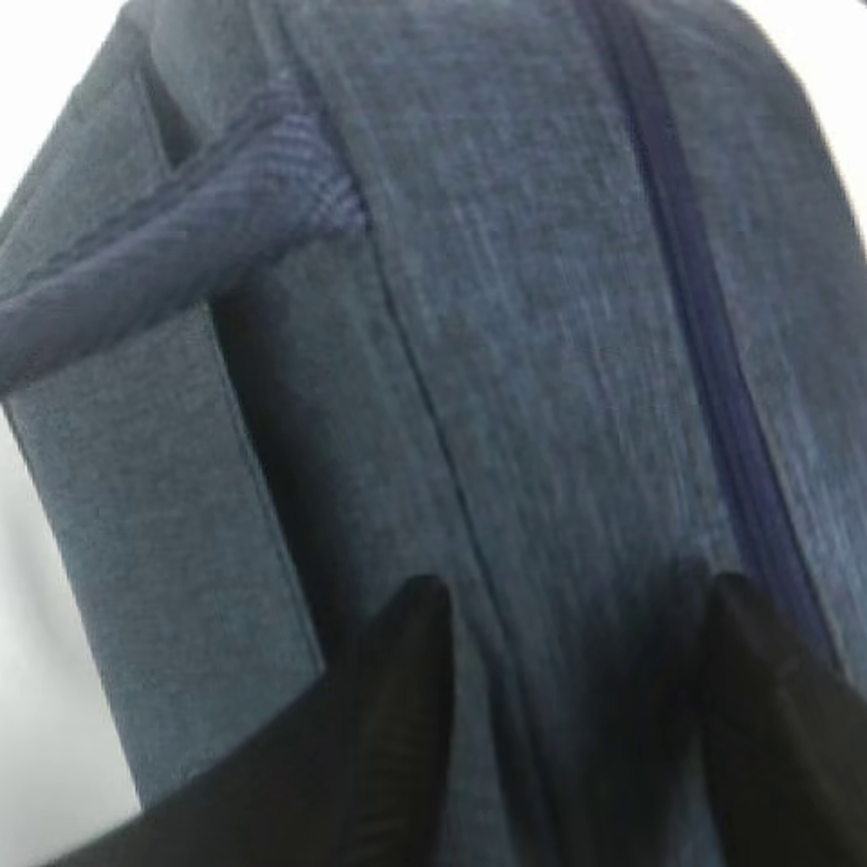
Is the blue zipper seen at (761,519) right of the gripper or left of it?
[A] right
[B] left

A

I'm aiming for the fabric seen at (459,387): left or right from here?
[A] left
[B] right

A

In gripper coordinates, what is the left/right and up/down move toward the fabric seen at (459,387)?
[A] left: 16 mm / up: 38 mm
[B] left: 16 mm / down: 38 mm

A

